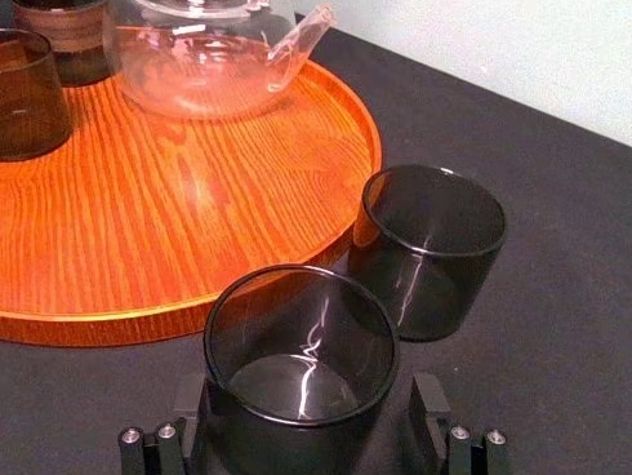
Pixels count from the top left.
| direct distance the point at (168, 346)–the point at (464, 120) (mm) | 308 |
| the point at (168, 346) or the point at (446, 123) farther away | point at (446, 123) |
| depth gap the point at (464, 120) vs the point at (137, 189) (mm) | 117 |
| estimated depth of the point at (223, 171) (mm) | 330 |
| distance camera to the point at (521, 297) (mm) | 279 |
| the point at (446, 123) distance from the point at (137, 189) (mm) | 250 |
